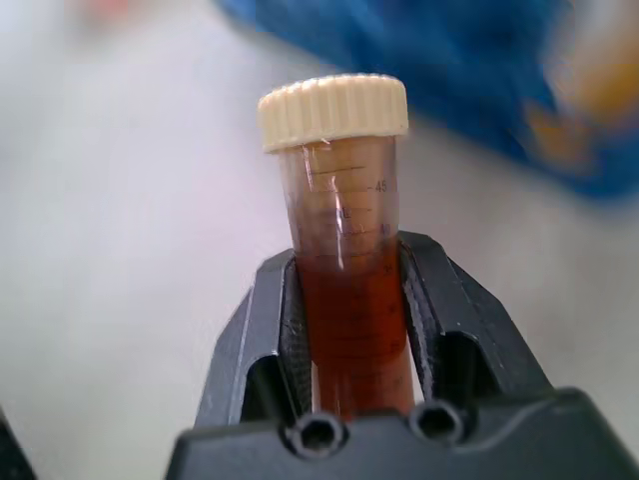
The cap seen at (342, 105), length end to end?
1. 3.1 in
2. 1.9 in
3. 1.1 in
3
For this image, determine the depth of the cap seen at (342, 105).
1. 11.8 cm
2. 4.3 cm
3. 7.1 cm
3
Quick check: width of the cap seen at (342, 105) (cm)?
1.1 cm
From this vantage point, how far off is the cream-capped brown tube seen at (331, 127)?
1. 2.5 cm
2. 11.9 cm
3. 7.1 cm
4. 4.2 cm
3
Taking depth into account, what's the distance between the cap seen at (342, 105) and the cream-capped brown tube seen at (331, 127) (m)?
0.004 m
